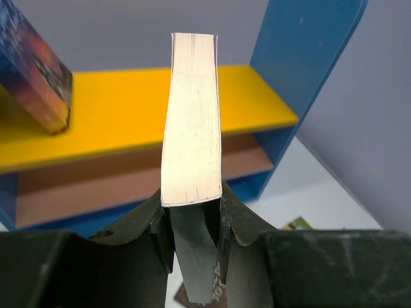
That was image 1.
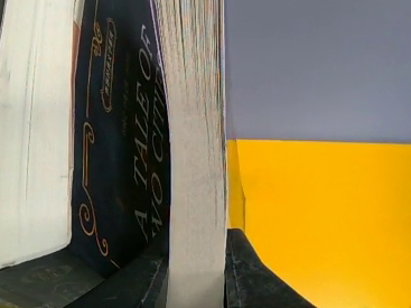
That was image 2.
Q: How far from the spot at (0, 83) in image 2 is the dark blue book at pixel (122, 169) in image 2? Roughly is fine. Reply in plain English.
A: A string stretched from the dark blue book at pixel (122, 169) in image 2 to the spot at (0, 83) in image 2 would measure 41mm.
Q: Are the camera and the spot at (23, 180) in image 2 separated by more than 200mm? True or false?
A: False.
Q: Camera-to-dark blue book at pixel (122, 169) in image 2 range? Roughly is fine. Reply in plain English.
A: The camera sees the dark blue book at pixel (122, 169) in image 2 at a depth of 132mm.
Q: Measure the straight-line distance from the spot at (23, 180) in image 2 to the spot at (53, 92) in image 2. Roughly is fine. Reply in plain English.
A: The segment joining the spot at (23, 180) in image 2 and the spot at (53, 92) in image 2 has a length of 25mm.
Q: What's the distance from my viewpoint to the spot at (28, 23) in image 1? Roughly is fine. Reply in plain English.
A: The depth of the spot at (28, 23) in image 1 is 353mm.
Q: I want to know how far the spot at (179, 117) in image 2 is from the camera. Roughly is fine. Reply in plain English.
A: The spot at (179, 117) in image 2 appears at a camera distance of 118mm.
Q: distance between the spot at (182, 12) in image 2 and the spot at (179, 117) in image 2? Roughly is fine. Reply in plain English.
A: The Euclidean distance from the spot at (182, 12) in image 2 to the spot at (179, 117) in image 2 measures 28mm.
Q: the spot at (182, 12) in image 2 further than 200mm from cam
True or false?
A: False.
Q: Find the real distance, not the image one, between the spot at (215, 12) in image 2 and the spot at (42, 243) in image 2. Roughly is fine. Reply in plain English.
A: The spot at (42, 243) in image 2 lies at a distance from the spot at (215, 12) in image 2 of about 74mm.
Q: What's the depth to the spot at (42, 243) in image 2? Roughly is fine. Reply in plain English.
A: In camera coordinates, the spot at (42, 243) in image 2 has a depth of 86mm.
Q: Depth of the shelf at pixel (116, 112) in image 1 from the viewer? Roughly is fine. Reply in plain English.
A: The camera's distance to the shelf at pixel (116, 112) in image 1 comes out to 387mm.
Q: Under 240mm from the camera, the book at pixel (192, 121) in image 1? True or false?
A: True.
